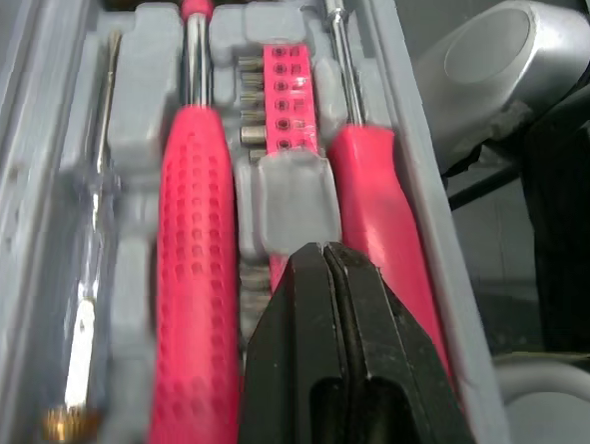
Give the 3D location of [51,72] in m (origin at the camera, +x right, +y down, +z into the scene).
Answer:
(-0.079, -0.048, 0.124)

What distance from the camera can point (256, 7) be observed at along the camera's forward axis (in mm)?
139

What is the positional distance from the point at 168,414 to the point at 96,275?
0.042 meters

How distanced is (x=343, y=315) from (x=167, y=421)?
50mm

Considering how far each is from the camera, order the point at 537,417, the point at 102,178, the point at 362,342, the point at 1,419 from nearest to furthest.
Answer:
the point at 362,342, the point at 1,419, the point at 102,178, the point at 537,417

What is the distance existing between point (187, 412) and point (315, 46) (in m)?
0.121

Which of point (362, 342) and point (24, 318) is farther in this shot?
point (24, 318)

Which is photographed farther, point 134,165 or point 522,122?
point 522,122

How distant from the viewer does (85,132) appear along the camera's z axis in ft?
0.392

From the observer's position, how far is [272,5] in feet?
0.460

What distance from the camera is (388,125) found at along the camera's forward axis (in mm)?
126

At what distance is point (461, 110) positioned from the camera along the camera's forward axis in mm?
264

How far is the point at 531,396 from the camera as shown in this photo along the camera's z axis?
7.10 inches

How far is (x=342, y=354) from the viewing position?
6.2 centimetres

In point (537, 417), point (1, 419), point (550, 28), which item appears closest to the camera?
point (1, 419)

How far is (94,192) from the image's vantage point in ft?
0.376

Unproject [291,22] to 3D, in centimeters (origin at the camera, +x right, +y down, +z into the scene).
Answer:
(-0.1, -7.0, 13.6)

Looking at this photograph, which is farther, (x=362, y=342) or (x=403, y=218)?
(x=403, y=218)

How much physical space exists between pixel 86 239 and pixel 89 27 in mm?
81

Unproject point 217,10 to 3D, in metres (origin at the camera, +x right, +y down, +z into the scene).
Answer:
(-0.028, -0.076, 0.140)

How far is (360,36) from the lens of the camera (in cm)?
14.3

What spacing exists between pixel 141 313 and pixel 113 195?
38mm
